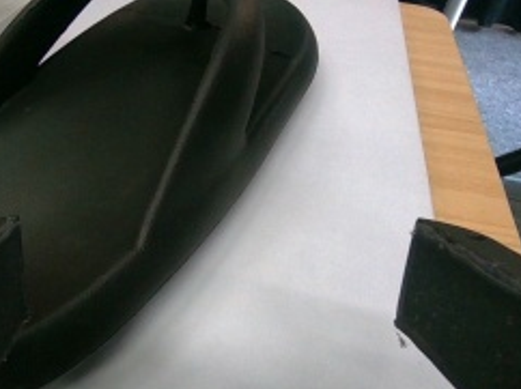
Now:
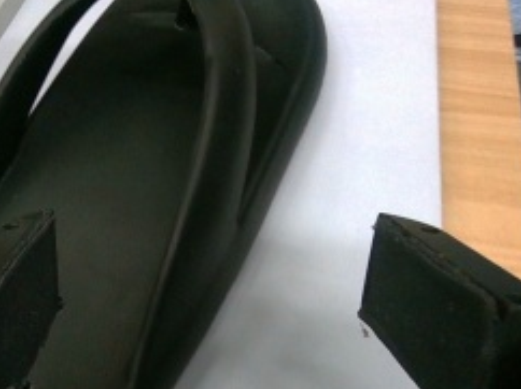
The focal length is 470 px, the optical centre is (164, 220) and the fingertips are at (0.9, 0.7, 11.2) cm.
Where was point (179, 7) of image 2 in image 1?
[189, 14]
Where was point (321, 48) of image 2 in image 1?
[314, 49]
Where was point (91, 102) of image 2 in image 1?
[102, 61]
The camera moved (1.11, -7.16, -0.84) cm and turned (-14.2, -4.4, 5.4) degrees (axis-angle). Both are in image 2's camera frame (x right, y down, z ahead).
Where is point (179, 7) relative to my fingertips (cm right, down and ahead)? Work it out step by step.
Match in image 1: (189, 14)
Lens distortion: small
Corrected for the turn = (189, 14) rotated by (14.2, 4.4, -5.4) degrees = (204, -151)
Shift in y = -151 − 7 = -158 px
Pixels from centre = -151 − 220 = -371 px
Depth = (focal length × move down − pixels from centre × move ahead) / shift = (470 × (-7.16) − (-371) × (-0.84)) / (-158) = (-3365.2 − 311.64) / (-158) = -3676.84 / (-158) = 23.3 cm
Right of the camera = (x − centre x) × depth / focal length = (179 − 164) × 23.3 / 470 = 0.7 cm
Down from the camera = (y − centre y) × depth / focal length = (7 − 220) × 23.3 / 470 = -10.6 cm
Offset = (right, down, depth) − fingertips = (0.7, -10.6, 23.3) − (0.9, 0.7, 11.2) = (-0.2, -11.3, 12.1) cm
Would closing now pinch that exact spot? no
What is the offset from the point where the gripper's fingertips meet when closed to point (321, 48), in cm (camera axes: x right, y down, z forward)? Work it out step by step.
Match in image 1: (314, 49)
Lens distortion: small
Corrected for the turn = (314, 49) rotated by (14.2, 4.4, -5.4) degrees = (354, -126)
Shift in y = -126 − 48 = -174 px
Pixels from centre = -126 − 220 = -346 px
Depth = (focal length × move down − pixels from centre × move ahead) / shift = (470 × (-7.16) − (-346) × (-0.84)) / (-174) = (-3365.2 − 290.64) / (-174) = -3655.84 / (-174) = 21.0 cm
Right of the camera = (x − centre x) × depth / focal length = (321 − 164) × 21.0 / 470 = 7.0 cm
Down from the camera = (y − centre y) × depth / focal length = (48 − 220) × 21.0 / 470 = -7.7 cm
Offset = (right, down, depth) − fingertips = (7.0, -7.7, 21.0) − (0.9, 0.7, 11.2) = (6.1, -8.4, 9.8) cm
Would closing now pinch that exact spot? no
